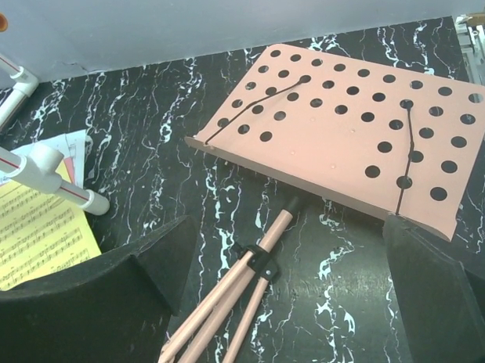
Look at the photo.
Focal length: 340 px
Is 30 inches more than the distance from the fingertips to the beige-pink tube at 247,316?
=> yes
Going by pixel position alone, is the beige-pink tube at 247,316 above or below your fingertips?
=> below
